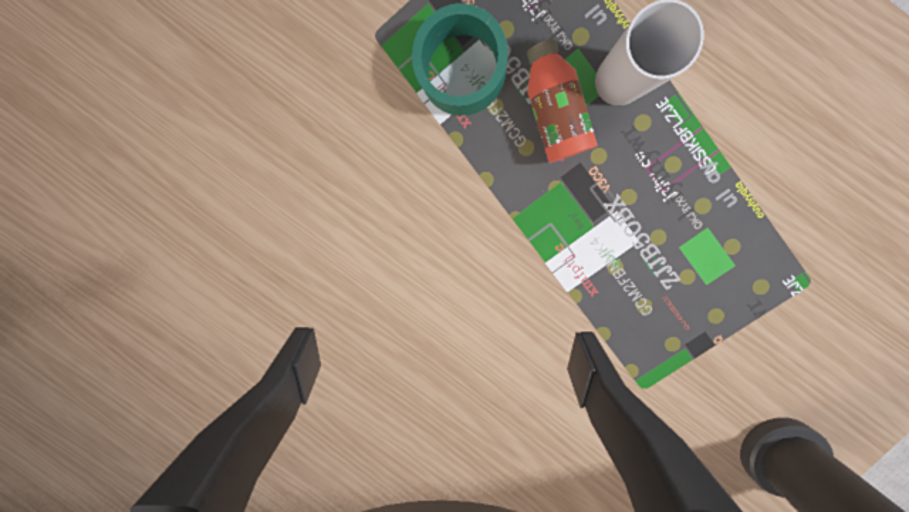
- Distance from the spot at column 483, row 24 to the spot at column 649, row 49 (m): 0.166 metres
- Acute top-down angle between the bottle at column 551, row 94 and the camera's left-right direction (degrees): 71°
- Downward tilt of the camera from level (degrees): 81°
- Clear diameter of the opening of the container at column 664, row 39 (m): 0.056 metres
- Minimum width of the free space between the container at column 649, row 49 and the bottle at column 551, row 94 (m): 0.023 metres
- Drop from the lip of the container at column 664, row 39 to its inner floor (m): 0.102 metres
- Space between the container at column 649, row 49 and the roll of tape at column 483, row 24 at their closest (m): 0.095 metres
